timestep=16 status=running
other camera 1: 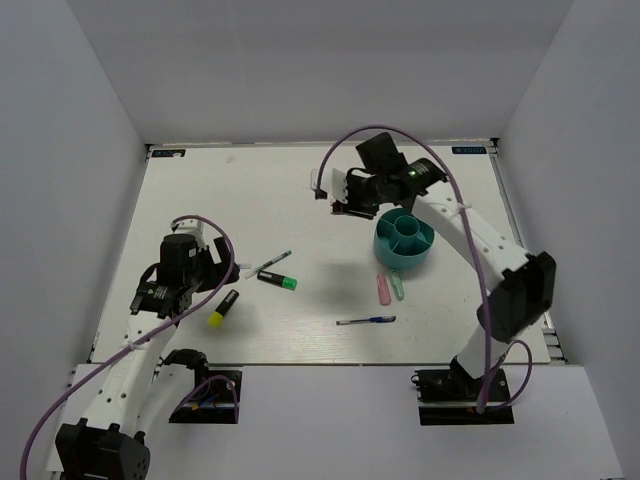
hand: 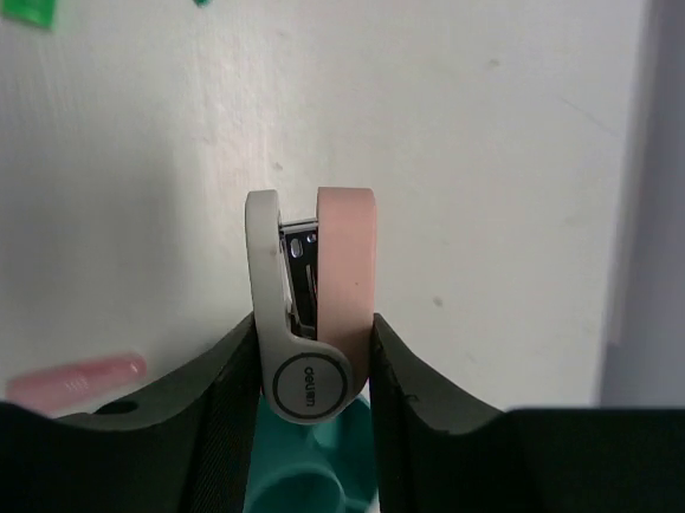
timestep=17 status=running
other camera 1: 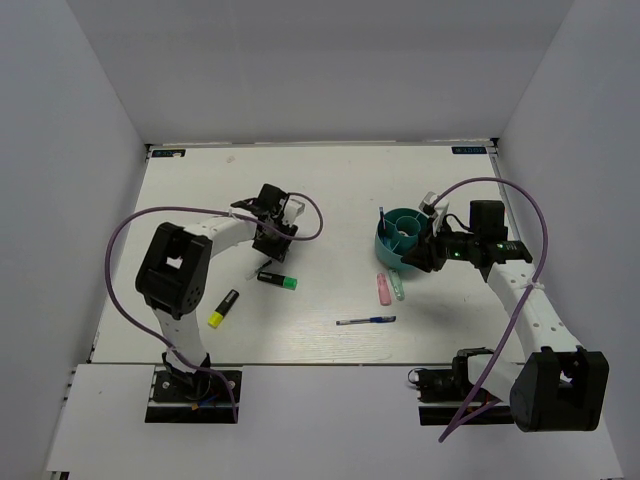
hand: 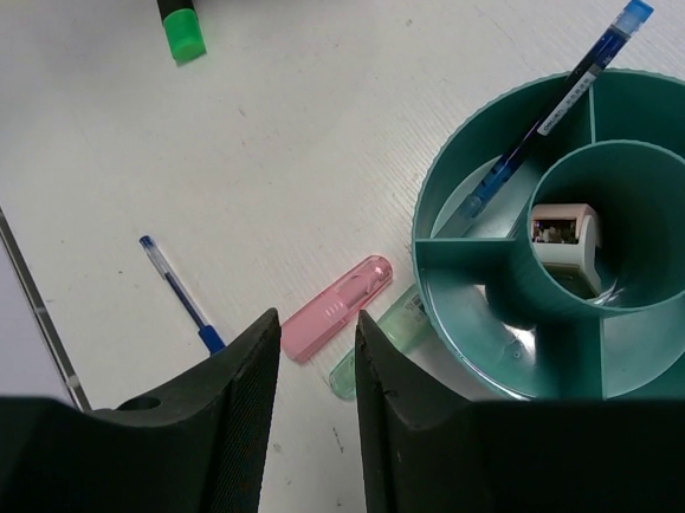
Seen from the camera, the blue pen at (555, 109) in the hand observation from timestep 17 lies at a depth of 0.202 metres.
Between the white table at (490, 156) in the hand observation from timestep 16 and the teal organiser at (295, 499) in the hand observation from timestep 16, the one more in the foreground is the teal organiser.
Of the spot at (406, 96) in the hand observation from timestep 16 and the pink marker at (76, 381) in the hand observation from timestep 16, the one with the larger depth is the spot at (406, 96) in the hand observation from timestep 16.
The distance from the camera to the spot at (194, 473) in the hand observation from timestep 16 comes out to 0.070 metres.
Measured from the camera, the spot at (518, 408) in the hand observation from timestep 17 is 0.033 metres away.
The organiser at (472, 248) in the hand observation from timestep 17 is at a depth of 0.204 metres.
